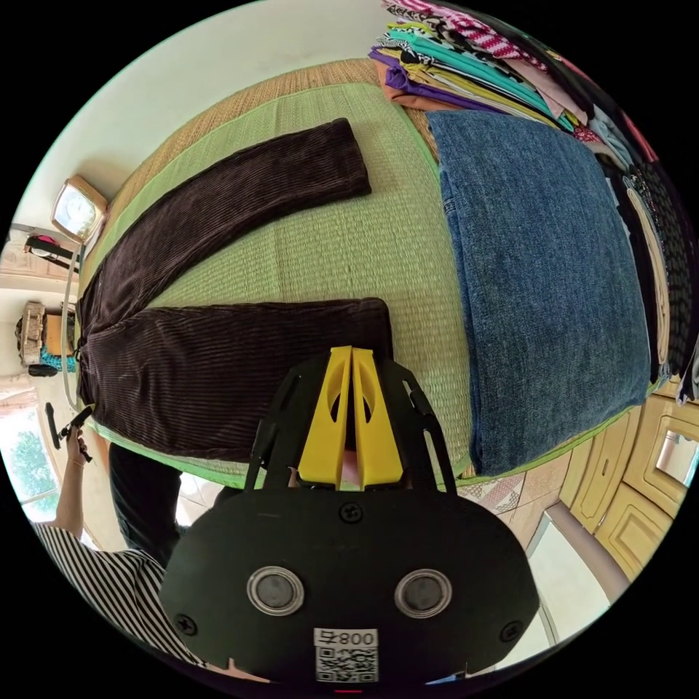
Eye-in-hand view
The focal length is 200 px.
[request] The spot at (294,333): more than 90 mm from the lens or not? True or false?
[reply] True
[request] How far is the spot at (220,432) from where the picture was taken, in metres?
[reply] 0.199 m
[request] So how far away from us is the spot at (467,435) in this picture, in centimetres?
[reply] 16.7 cm
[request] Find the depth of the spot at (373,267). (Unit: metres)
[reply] 0.177 m
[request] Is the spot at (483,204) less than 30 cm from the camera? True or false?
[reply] True
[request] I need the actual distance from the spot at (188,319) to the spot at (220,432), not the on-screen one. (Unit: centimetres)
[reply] 14.4 cm
